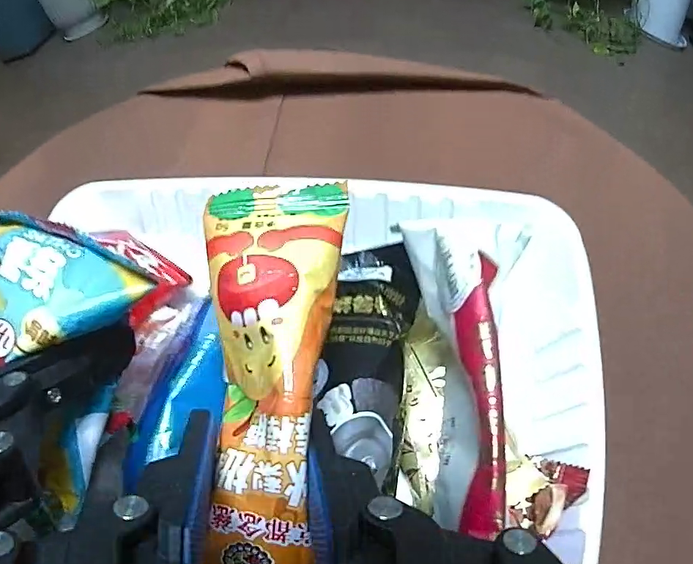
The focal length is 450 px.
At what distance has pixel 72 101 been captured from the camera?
1.337 m

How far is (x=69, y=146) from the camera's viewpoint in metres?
0.336

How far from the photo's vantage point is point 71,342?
120 millimetres

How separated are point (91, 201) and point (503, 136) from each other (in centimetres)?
27.6

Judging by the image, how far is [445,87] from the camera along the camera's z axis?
1.089 ft

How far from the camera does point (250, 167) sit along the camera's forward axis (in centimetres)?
29.3

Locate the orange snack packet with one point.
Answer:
(269, 359)

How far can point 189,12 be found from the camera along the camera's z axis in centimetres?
153.9

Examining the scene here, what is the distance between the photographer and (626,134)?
105.3cm

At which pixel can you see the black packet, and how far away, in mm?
(365,315), 164 mm

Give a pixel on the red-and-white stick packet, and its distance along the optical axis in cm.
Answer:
[475,352], 13.5 cm

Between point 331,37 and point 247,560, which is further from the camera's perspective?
point 331,37

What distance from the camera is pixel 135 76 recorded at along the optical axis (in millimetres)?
1355

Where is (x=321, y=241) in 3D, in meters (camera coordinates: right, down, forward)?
(-0.007, -0.011, 0.119)

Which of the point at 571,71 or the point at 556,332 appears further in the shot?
the point at 571,71

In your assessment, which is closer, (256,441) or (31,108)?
(256,441)

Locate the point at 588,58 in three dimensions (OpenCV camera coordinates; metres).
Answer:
(0.888, -0.773, 1.278)

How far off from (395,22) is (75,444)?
1.625 metres

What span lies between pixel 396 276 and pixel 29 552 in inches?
6.08

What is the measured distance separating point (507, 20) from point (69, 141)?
1615 mm
